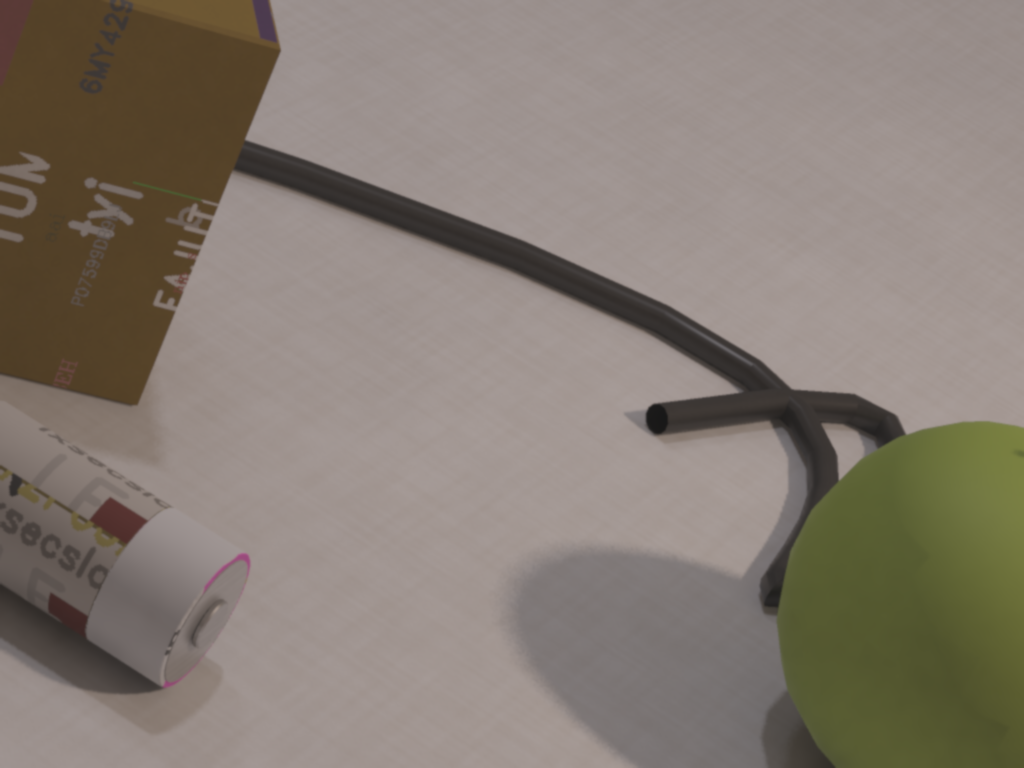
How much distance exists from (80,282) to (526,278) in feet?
0.474

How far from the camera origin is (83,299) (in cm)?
69.8

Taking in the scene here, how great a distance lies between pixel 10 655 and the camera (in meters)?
0.634

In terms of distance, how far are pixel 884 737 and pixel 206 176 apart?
6.08 inches

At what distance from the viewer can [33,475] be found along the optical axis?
25.03 inches

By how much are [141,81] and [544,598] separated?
0.121 meters

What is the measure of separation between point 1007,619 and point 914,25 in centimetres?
39.1

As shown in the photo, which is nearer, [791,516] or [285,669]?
[285,669]

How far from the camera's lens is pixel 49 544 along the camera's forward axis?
632 mm

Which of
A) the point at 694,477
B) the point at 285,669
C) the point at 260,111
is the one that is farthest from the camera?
the point at 260,111

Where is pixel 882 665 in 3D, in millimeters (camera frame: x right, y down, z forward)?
(63, 48, 663)

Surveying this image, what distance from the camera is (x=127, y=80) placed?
0.675 meters

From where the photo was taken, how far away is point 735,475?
0.779 meters

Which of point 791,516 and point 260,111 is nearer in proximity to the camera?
point 791,516

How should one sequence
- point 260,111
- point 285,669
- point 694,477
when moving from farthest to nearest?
point 260,111, point 694,477, point 285,669

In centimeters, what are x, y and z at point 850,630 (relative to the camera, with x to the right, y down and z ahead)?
(5.8, 4.2, 66.7)

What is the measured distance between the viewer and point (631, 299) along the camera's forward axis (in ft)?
2.669

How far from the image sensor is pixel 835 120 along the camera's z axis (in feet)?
3.112

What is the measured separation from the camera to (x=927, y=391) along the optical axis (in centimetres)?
84.4

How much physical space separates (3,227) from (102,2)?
0.156 ft

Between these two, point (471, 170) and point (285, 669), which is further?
point (471, 170)

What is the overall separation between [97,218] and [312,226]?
114 mm

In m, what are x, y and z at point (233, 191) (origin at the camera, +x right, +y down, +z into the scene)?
(-0.057, -0.040, 0.798)
